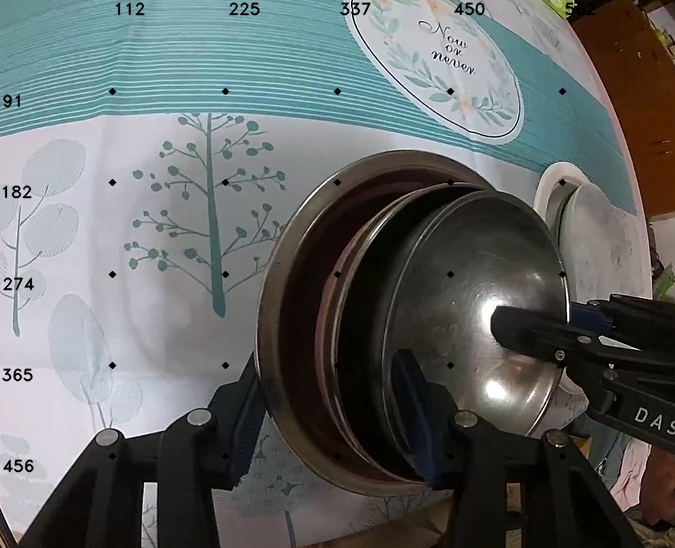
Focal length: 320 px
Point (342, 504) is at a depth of 155 millimetres.
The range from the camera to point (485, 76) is 241 millimetres.
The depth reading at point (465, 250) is 124 millimetres.
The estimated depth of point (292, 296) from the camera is 100 millimetres.
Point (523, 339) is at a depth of 126 millimetres.
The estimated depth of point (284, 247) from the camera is 100 millimetres.
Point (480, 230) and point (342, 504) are 168 millimetres apart.
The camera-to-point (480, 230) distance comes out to 121 millimetres.
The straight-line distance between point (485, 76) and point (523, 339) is 253 millimetres.
